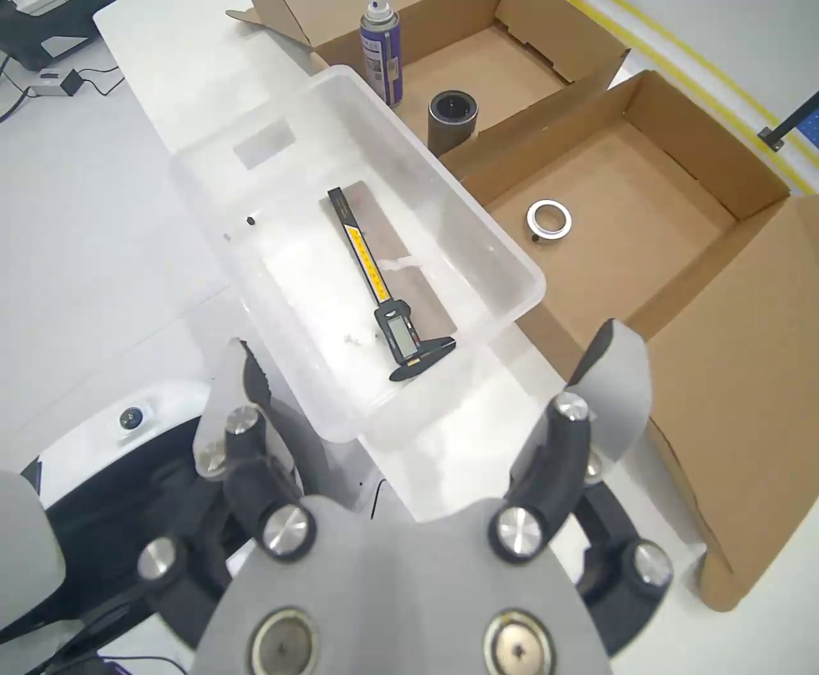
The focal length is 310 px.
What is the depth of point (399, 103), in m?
0.394
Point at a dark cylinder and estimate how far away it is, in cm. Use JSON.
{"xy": [453, 111], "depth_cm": 32.4}
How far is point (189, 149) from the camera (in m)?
0.262
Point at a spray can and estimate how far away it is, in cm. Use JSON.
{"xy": [379, 22], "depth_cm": 30.2}
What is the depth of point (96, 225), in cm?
118.3
